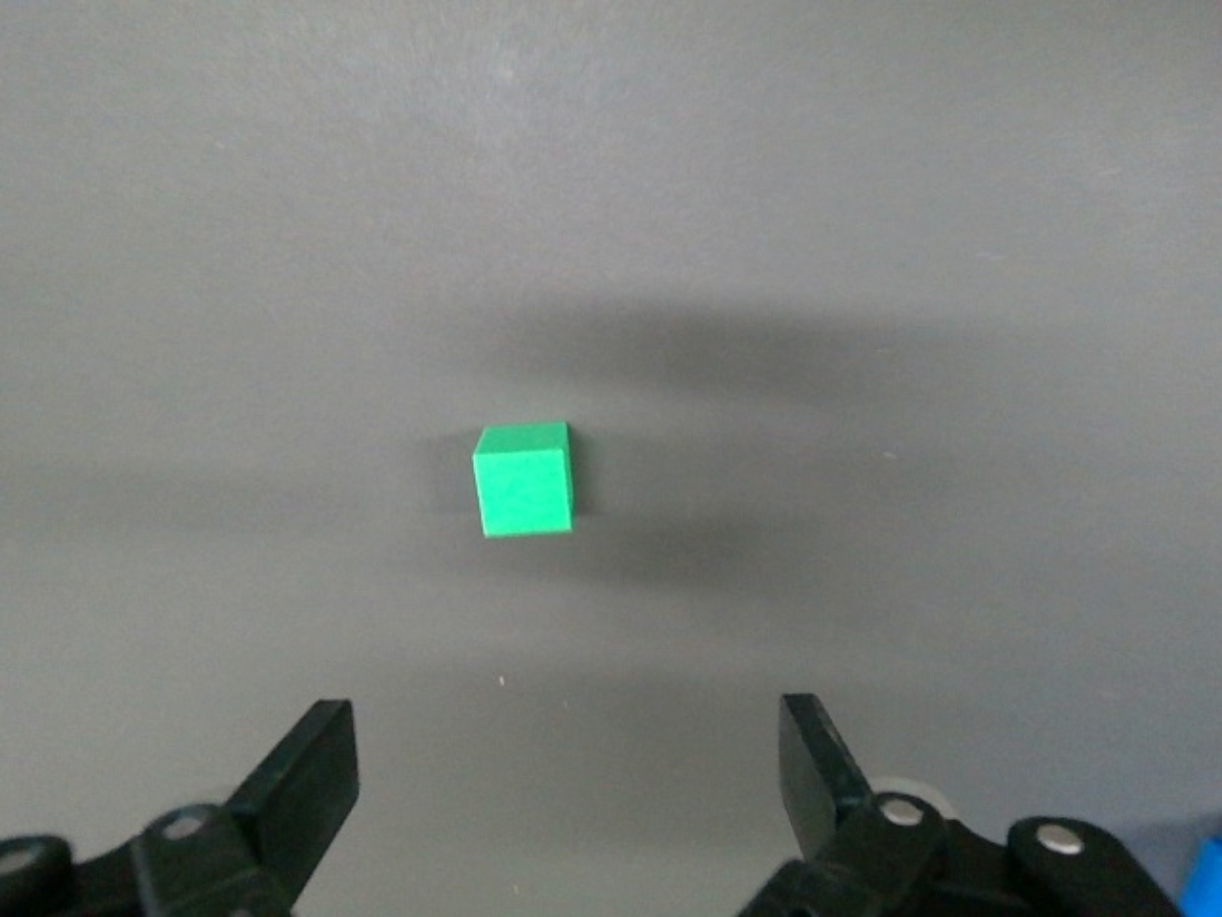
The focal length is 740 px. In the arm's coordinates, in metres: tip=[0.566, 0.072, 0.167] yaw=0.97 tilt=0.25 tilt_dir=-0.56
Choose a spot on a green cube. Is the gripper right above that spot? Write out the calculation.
Green cube: at (524, 476)
Spot straight below the gripper: (588, 478)
Gap right in the picture ≈ -0.024 m
Gap up in the picture ≈ 0.014 m
Picture right, in the arm's axes = (cos(yaw), sin(yaw)) = (cos(0.97), sin(0.97)) = (0.565, 0.825)
Picture up, in the arm's axes = (-sin(yaw), cos(yaw)) = (-0.825, 0.565)
Move = gap right × picture right + gap up × picture up = -0.024 × (0.565, 0.825) + 0.014 × (-0.825, 0.565) = (-0.025, -0.012) m
New position = tip + move = (0.566, 0.072) + (-0.025, -0.012) = (0.541, 0.060) m
Distance to move = √((-0.025)² + (-0.012)²) = 0.028 m
Lined up (within 0.02 m)? 0.028 ≥ 0.02, so no
